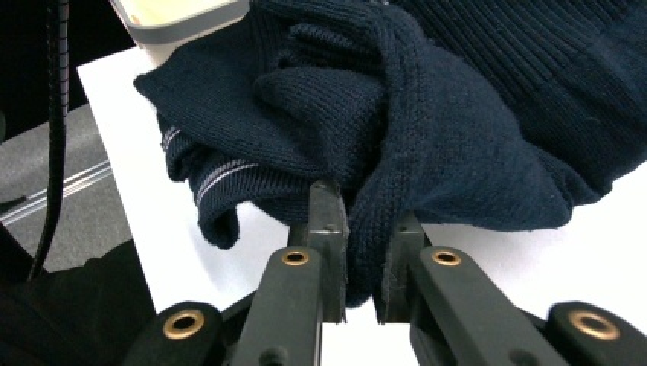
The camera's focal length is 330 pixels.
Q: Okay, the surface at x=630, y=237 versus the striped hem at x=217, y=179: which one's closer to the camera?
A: the striped hem at x=217, y=179
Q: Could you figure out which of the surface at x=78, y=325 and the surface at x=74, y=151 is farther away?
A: the surface at x=74, y=151
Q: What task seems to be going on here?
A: The gripper seems to be handling a piece of knitted fabric on a table, perhaps to fold or move it.
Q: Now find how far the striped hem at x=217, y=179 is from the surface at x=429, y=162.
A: around 7.2 cm
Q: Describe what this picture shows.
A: A dark two-fingered gripper with brass-colored fittings holds part of a bunched-up navy knit with pale stripes on a white surface, with a pale container at the top and a grey floor to the left.
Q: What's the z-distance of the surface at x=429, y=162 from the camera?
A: around 8.1 cm
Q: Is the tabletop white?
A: Yes, the tabletop is white.
